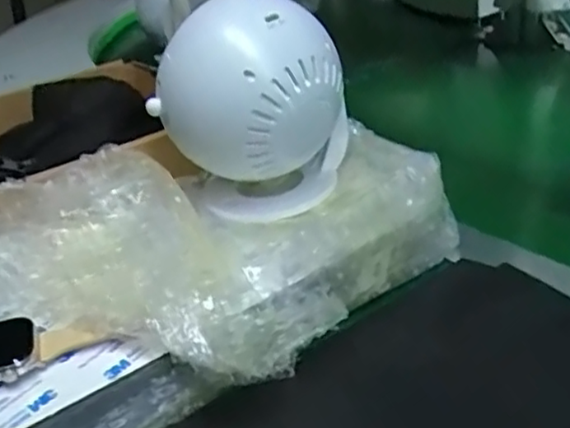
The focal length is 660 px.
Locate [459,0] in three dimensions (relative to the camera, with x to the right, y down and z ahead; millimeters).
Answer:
(362, -444, 1364)

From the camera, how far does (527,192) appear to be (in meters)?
0.923

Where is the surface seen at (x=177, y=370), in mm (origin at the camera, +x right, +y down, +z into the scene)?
(-51, 74, 313)

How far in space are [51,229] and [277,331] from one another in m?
0.150

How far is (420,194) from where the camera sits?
37.5cm

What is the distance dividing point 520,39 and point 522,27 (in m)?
0.017

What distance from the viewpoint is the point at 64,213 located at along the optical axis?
0.374m

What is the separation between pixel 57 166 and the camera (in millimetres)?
393

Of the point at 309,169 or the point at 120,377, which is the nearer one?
the point at 120,377

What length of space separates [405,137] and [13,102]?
4.182 feet

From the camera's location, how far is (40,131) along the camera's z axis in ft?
1.436

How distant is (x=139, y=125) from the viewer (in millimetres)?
408

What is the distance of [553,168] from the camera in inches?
34.79

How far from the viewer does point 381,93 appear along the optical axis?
5.376 ft

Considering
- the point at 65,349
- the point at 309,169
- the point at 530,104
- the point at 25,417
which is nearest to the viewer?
the point at 25,417

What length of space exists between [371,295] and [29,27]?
919mm

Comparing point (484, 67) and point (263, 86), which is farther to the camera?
point (484, 67)

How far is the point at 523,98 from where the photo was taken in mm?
885

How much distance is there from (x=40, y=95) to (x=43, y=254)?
156 mm

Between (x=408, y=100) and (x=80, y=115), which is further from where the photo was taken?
(x=408, y=100)

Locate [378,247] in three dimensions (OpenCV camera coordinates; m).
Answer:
(0.052, 0.019, 0.370)

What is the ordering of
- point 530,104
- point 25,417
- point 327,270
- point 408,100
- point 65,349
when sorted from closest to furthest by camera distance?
point 25,417, point 65,349, point 327,270, point 530,104, point 408,100

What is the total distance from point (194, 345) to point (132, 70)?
38.3 centimetres
